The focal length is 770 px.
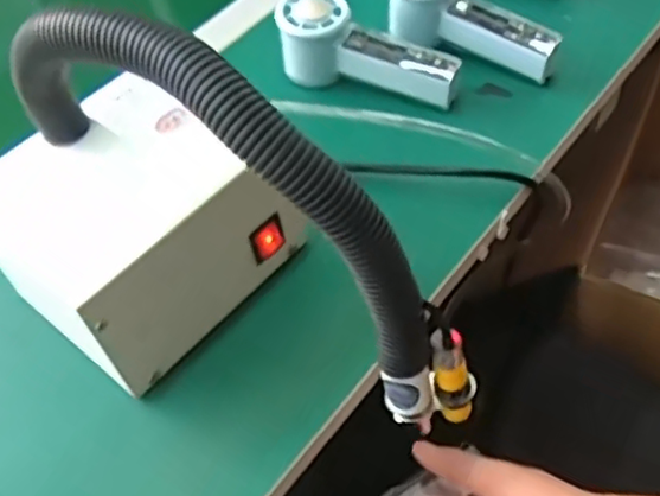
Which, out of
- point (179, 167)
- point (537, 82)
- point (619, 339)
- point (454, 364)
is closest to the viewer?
point (454, 364)

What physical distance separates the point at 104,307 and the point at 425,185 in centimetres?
24.3

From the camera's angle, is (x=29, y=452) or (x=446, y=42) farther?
(x=446, y=42)

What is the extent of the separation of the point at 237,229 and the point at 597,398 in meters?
0.436

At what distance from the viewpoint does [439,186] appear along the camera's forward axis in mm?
564

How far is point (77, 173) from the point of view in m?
0.477

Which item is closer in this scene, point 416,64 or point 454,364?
point 454,364

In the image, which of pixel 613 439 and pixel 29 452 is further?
pixel 613 439

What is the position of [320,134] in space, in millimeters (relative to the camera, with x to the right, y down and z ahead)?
(-7, -82, 556)

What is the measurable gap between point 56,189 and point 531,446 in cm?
54.0

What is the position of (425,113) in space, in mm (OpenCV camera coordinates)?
(77, -108, 615)

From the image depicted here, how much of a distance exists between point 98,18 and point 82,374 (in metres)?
0.276

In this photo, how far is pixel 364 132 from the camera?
21.78 inches

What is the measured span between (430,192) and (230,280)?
167 millimetres

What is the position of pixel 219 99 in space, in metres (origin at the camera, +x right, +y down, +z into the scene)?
(-0.048, -0.066, 0.341)

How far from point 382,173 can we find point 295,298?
112 millimetres

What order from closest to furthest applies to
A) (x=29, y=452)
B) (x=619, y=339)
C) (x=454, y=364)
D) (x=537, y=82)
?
1. (x=454, y=364)
2. (x=29, y=452)
3. (x=537, y=82)
4. (x=619, y=339)

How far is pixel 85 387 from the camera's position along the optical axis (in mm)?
552

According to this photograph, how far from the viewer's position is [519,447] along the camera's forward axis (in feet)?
2.586

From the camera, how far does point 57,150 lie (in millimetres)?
474

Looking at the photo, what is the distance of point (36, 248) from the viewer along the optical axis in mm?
485

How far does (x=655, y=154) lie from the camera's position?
3.298 ft

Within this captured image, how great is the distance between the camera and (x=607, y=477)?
762 mm
